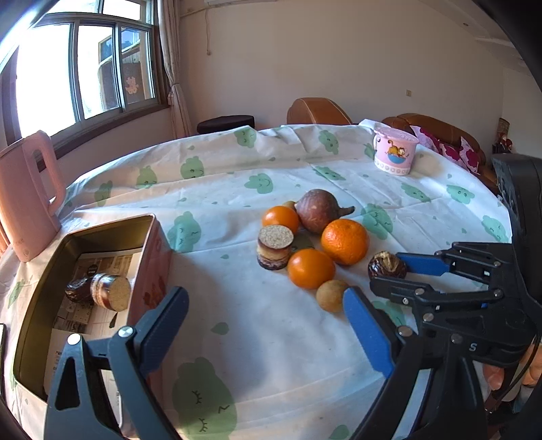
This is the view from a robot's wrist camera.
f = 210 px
<question>Point x=274, y=395 or point x=121, y=380: which one is nearer the camera?</question>
<answer>point x=121, y=380</answer>
<question>In this picture, how far from the camera is point x=226, y=214?</question>
<answer>258 mm</answer>
<question>Work out which of point x=348, y=355 and point x=192, y=308 is closer to the camera.</question>
<answer>point x=348, y=355</answer>
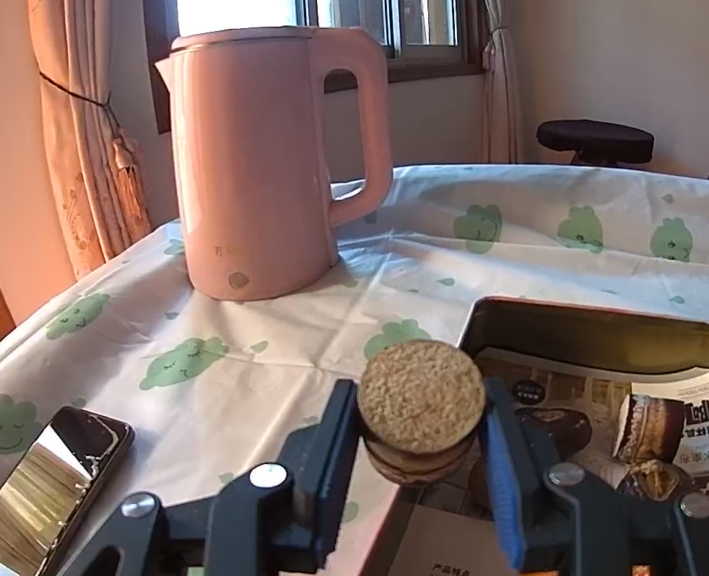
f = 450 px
<question>Point x=102, y=164 or point x=106, y=270: which one is nearer the camera?</question>
<answer>point x=106, y=270</answer>
<question>In this picture, how far from the camera is point x=359, y=141?</question>
<answer>1512 mm</answer>
<question>Work out which of point x=609, y=312 and point x=377, y=122 is closer to the camera.</question>
<answer>point x=609, y=312</answer>
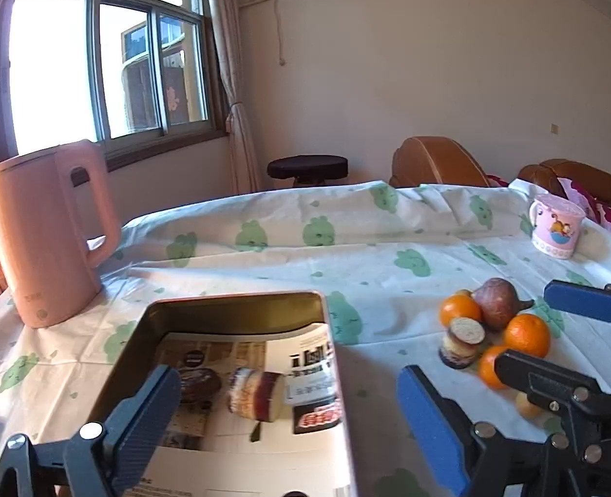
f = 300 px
<question>Point x=161, y=296 or point x=465, y=331: which one is nearer the camera?</question>
<answer>point x=465, y=331</answer>
<question>In this picture, how far from the camera is point x=442, y=128?</question>
<answer>2202 mm</answer>
<question>Work out which of point x=316, y=461 and point x=371, y=307 is closer to the camera.</question>
<answer>point x=316, y=461</answer>
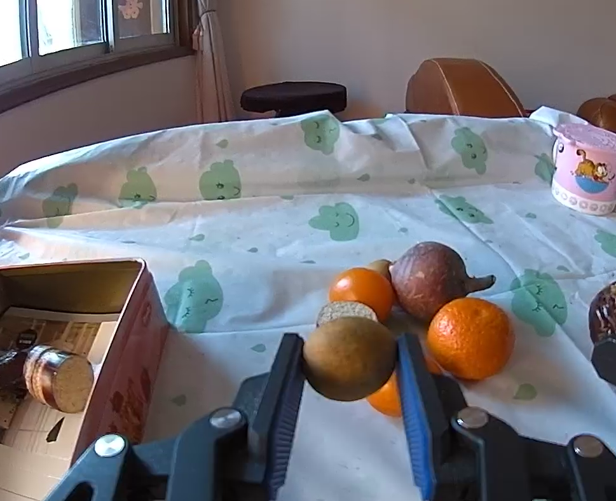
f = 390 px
<question>Point x=608, y=171 or point x=540, y=436: which one is nearer the camera?</question>
<answer>point x=540, y=436</answer>
<question>In this picture, how far from the camera is point x=222, y=346?</question>
<answer>221 mm</answer>
<question>Work out which of point x=44, y=149 and point x=236, y=38 is closer to the camera.</question>
<answer>point x=44, y=149</answer>
